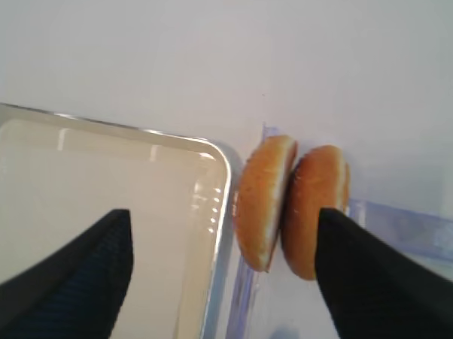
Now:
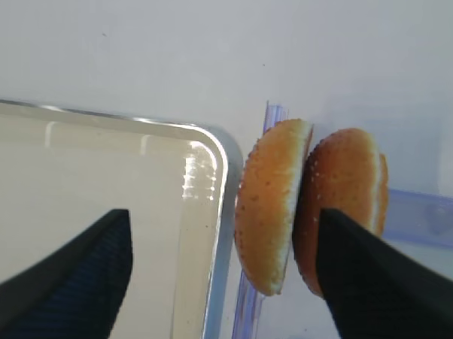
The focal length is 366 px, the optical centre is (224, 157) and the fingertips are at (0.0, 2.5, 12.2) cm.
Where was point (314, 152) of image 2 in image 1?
[297, 162]
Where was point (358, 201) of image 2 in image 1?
[327, 197]
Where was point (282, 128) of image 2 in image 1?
[271, 140]
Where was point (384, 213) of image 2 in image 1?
[346, 207]
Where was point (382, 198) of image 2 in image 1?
[344, 195]
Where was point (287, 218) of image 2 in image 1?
[272, 203]
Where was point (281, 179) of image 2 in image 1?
[268, 175]
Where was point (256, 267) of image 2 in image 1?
[248, 241]
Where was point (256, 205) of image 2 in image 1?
[249, 194]
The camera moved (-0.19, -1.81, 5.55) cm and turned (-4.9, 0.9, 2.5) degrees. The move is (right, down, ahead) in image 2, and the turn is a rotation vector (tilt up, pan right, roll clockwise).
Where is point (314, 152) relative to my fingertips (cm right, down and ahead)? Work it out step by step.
Match in image 1: (297, 162)
Lens distortion: small
With the camera's turn undone = (297, 162) rotated by (4.9, -0.9, -2.5) degrees = (291, 128)
Shift in y = 128 − 152 = -24 px
Pixels from centre = 128 − 157 = -29 px
Depth = (focal length × move down − pixels from centre × move ahead) ÷ shift = (366 × (-1.81) − (-29) × 5.55) ÷ (-24) = (-662.46 − (-160.95)) ÷ (-24) = -501.51 ÷ (-24) = 20.9 cm
Right of the camera = (x − centre x) × depth ÷ focal length = (314 − 224) × 20.9 ÷ 366 = 5.1 cm
Down from the camera = (y − centre y) × depth ÷ focal length = (152 − 157) × 20.9 ÷ 366 = -0.3 cm
Offset = (right, down, depth) − fingertips = (5.1, -0.3, 20.9) − (0.0, 2.5, 12.2) = (5.1, -2.8, 8.7) cm
Would closing now pinch that exact spot? no
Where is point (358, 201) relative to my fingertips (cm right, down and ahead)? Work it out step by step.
Match in image 1: (327, 197)
Lens distortion: small
With the camera's turn undone = (327, 197) rotated by (4.9, -0.9, -2.5) degrees = (321, 161)
Shift in y = 161 − 201 = -40 px
Pixels from centre = 161 − 157 = 4 px
Depth = (focal length × move down − pixels from centre × move ahead) ÷ shift = (366 × (-1.81) − 4 × 5.55) ÷ (-40) = (-662.46 − 22.2) ÷ (-40) = -684.66 ÷ (-40) = 17.1 cm
Right of the camera = (x − centre x) × depth ÷ focal length = (358 − 224) × 17.1 ÷ 366 = 6.3 cm
Down from the camera = (y − centre y) × depth ÷ focal length = (201 − 157) × 17.1 ÷ 366 = 2.1 cm
Offset = (right, down, depth) − fingertips = (6.3, 2.1, 17.1) − (0.0, 2.5, 12.2) = (6.3, -0.4, 4.9) cm
Would closing now pinch that exact spot? no
